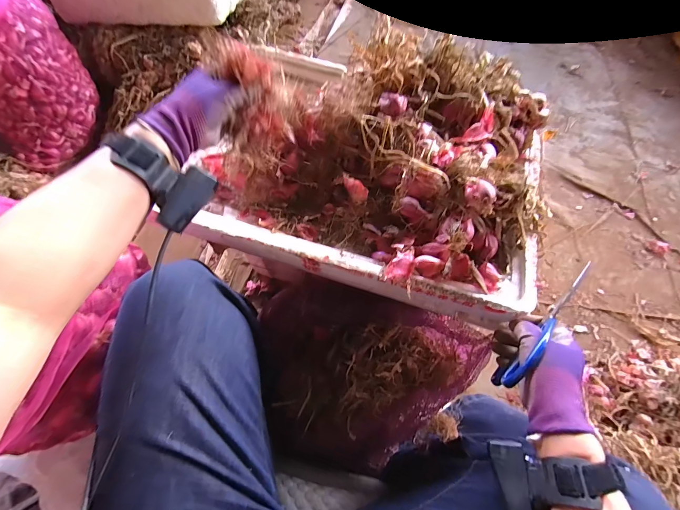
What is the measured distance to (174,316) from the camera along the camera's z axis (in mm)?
345

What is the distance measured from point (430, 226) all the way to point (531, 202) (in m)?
0.141

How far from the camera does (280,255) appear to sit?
1.367ft

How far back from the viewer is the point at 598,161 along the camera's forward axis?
0.973 metres

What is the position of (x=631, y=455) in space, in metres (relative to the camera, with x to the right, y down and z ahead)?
(0.516, 0.354, 0.554)

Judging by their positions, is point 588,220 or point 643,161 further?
point 643,161

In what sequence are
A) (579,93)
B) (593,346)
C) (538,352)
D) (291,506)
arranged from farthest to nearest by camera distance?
(579,93), (593,346), (291,506), (538,352)

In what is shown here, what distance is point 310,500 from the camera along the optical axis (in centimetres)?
44.9

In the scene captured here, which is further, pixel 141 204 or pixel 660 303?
pixel 660 303

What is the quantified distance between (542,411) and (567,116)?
1122mm

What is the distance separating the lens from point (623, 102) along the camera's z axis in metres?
1.077

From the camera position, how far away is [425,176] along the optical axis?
0.406 m

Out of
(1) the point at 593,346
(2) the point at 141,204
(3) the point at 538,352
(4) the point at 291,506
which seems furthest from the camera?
(1) the point at 593,346

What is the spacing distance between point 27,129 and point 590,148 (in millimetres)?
1727

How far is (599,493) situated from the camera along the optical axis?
0.860 feet

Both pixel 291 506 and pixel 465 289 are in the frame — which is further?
pixel 291 506

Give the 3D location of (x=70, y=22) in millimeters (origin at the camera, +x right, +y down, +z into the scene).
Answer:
(-937, -807, 1061)

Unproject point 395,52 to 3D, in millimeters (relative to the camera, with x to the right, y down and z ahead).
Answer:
(77, -284, 432)

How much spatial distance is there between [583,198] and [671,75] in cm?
73.4

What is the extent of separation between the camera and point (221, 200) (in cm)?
47.8

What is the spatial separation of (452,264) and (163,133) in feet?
1.169

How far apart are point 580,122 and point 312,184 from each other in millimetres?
1057

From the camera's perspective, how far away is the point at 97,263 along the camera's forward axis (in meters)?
0.271
